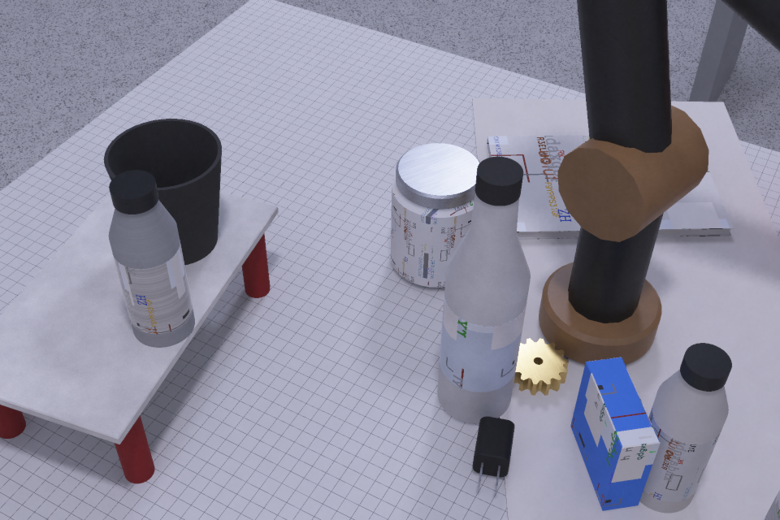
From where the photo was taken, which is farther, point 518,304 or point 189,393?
point 189,393

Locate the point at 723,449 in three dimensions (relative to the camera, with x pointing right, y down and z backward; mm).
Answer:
(258, 147, -747)

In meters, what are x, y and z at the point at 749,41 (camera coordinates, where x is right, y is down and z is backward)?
(1.082, -0.657, -2.907)

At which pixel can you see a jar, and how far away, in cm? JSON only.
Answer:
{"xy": [431, 210], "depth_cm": 80.6}

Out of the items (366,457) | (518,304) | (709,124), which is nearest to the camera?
(518,304)

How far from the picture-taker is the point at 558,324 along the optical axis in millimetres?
795

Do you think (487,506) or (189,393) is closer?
(487,506)

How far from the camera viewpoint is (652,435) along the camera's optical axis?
2.158 ft

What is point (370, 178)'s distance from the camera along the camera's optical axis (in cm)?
98.2

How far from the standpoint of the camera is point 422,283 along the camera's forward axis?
863 mm

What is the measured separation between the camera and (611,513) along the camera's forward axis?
706 mm

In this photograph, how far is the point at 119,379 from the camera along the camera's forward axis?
0.688 metres

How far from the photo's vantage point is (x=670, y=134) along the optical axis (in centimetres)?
68.6

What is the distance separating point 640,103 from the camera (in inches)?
25.92

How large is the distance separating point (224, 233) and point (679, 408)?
1.262ft

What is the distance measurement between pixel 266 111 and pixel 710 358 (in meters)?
0.601

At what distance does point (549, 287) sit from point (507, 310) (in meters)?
0.157

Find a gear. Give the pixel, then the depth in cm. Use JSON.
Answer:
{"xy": [540, 367], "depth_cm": 78.5}

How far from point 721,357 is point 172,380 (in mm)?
429
